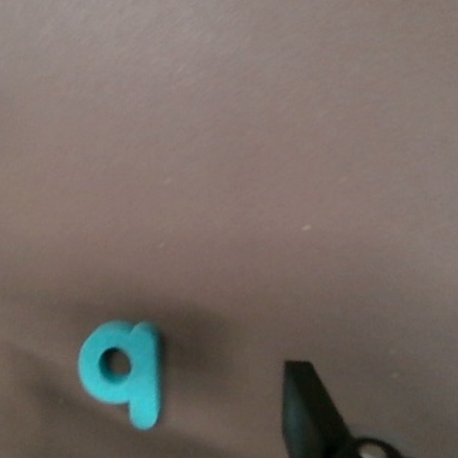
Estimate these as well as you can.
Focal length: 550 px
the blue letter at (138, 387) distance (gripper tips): 0.4 in
